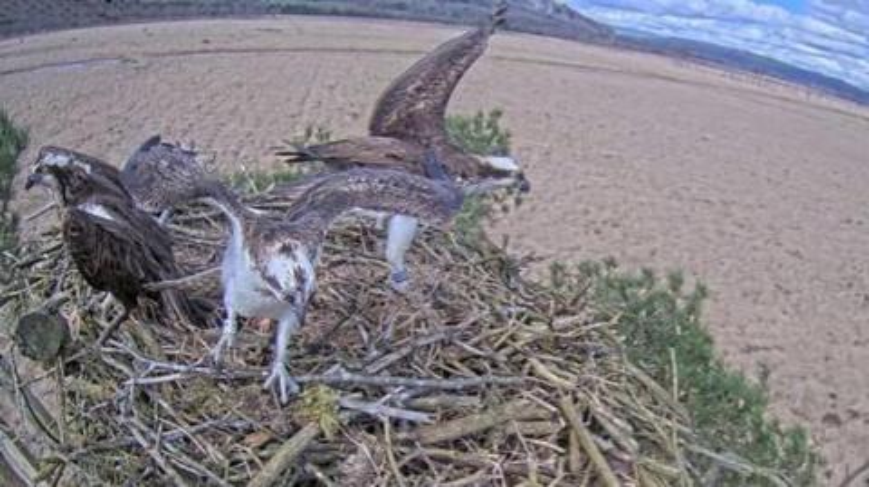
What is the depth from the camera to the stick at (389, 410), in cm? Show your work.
Edges: (339, 400), (430, 421)
Real size across the view ~ 22.7 cm
Size in the image = sqrt((430 - 339)**2 + (421 - 400)**2) = 93 px
Focal length ~ 970 px
Distance from the camera = focal length * real size / size in the image = 970 * 22.7 / 93 = 236.8 cm
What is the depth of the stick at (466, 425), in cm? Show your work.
Edges: (406, 439), (542, 406)
Real size across the view ~ 34.5 cm
Size in the image = sqrt((542 - 406)**2 + (439 - 406)**2) = 140 px
Distance from the camera = focal length * real size / size in the image = 970 * 34.5 / 140 = 239.0 cm
